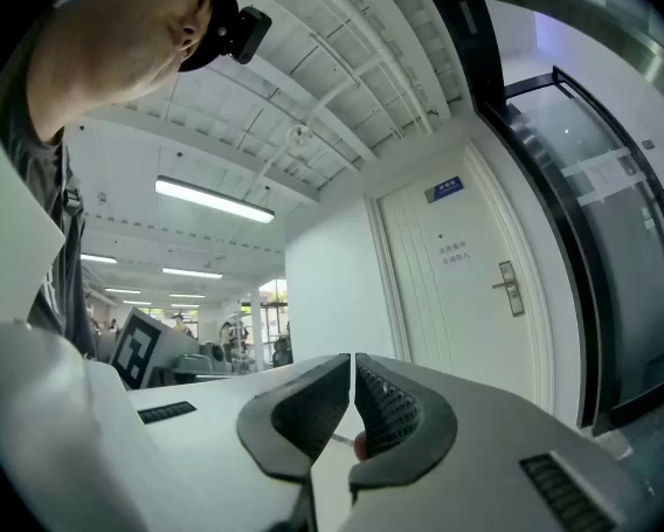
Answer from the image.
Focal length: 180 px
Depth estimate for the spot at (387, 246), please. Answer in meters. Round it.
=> Roughly 1.37 meters.
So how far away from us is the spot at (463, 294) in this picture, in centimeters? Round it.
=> Roughly 94 centimeters.
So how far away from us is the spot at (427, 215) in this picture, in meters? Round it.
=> Roughly 1.19 meters.
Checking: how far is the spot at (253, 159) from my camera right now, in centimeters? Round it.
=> Roughly 155 centimeters.
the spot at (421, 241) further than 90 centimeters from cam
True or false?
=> True.
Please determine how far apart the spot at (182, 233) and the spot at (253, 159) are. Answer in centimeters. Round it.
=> Roughly 207 centimeters.
